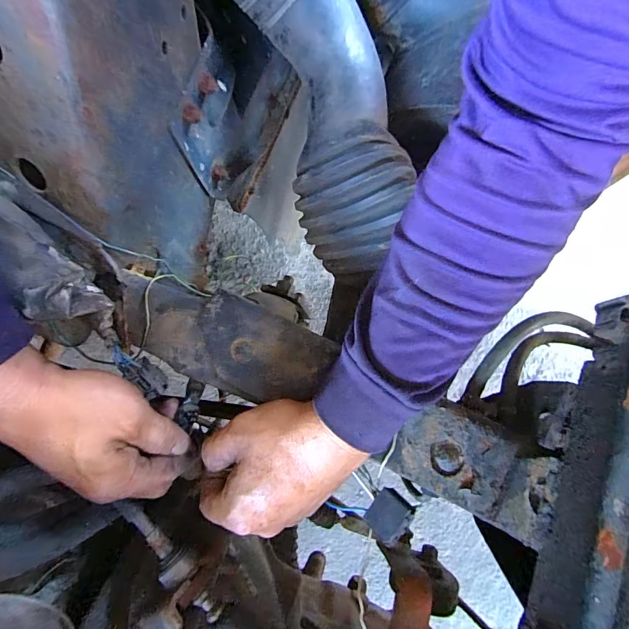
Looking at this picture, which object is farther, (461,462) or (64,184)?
(461,462)

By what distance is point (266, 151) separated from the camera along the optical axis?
503 mm

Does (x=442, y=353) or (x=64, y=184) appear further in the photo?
(x=64, y=184)

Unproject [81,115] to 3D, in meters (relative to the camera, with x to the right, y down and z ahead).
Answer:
(-0.141, -0.121, 0.226)

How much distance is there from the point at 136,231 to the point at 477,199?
0.882 feet

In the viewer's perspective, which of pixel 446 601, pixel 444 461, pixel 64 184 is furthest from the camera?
pixel 446 601

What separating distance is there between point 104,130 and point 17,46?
5.4cm

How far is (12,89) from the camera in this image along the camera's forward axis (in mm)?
224

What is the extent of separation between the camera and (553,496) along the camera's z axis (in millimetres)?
274

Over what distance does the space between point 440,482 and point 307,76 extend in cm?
36.5

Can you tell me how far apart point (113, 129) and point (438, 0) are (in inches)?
12.89

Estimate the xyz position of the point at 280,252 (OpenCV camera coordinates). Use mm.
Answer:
(-91, -163, 984)

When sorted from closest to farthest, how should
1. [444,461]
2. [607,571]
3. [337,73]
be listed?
1. [607,571]
2. [444,461]
3. [337,73]

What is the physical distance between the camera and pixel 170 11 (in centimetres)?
26.1

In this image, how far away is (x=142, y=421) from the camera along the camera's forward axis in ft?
0.803

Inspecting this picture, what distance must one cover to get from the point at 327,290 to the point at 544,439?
0.715m

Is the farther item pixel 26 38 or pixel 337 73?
pixel 337 73

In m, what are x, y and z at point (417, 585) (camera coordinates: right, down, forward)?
(0.105, 0.276, 0.379)

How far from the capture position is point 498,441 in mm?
291

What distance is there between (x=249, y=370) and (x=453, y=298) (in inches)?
6.66

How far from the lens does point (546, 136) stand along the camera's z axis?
0.602 feet

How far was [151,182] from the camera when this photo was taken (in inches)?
12.21

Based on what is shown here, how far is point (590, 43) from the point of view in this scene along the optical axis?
0.157m
